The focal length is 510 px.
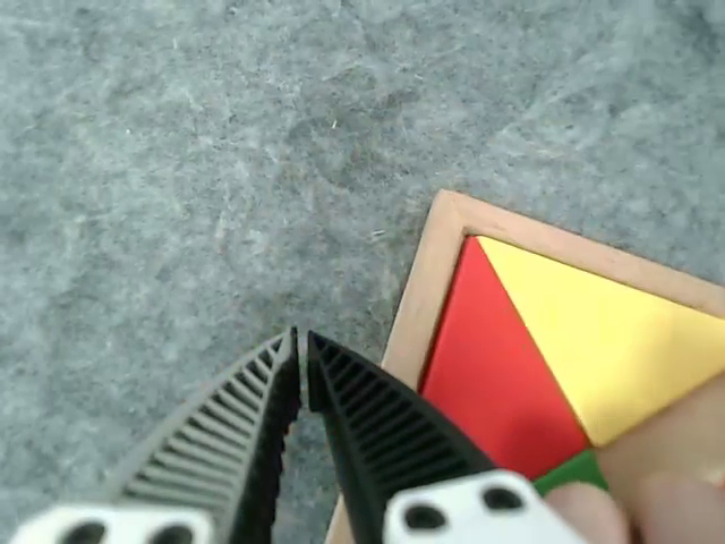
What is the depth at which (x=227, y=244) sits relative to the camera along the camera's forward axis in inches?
7.01

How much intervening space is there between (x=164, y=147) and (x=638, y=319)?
17.4 cm

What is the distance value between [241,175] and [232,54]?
0.156 ft

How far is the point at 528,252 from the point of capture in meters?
0.17

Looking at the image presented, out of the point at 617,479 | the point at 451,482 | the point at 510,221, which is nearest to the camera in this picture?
the point at 451,482

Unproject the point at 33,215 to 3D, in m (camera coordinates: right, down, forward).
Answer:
(-0.113, -0.021, 0.177)

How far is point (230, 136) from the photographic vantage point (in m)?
0.18

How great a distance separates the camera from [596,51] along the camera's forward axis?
0.20 meters

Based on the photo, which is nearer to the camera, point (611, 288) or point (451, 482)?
point (451, 482)

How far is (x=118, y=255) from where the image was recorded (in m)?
0.18

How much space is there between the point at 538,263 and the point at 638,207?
46mm

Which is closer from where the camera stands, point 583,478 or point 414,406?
point 414,406

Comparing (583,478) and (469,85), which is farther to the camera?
(469,85)

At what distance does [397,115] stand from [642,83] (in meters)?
0.10

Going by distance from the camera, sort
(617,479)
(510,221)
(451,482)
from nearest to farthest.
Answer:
1. (451,482)
2. (617,479)
3. (510,221)

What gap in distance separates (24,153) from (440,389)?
6.50 inches

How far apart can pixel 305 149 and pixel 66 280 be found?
9.3 cm

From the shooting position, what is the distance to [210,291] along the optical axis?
0.573 ft

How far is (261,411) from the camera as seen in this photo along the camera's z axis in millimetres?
100

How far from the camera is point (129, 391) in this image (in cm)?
16.7

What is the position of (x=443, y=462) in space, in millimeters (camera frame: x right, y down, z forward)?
(14, 31, 86)

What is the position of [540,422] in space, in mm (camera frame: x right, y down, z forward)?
(56, 45, 158)

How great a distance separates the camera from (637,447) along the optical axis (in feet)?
0.50
